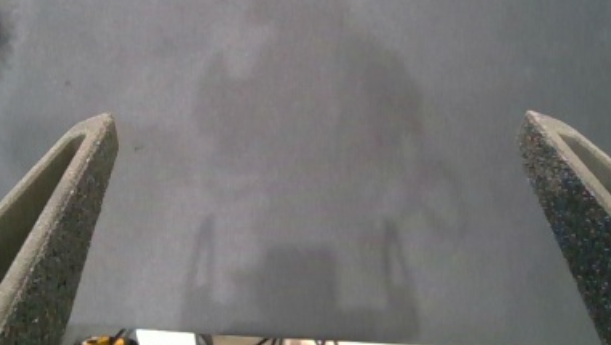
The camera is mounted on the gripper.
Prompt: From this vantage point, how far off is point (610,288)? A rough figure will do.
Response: 0.10 metres.

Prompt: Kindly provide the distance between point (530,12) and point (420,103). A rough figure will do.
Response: 0.09 metres.

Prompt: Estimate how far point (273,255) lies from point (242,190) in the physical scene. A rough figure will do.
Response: 0.04 metres.

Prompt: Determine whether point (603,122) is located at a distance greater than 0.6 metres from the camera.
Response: No.

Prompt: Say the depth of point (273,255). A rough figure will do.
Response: 0.30 metres.

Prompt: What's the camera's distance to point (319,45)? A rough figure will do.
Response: 0.32 metres.

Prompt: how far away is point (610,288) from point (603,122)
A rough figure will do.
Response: 0.26 metres.

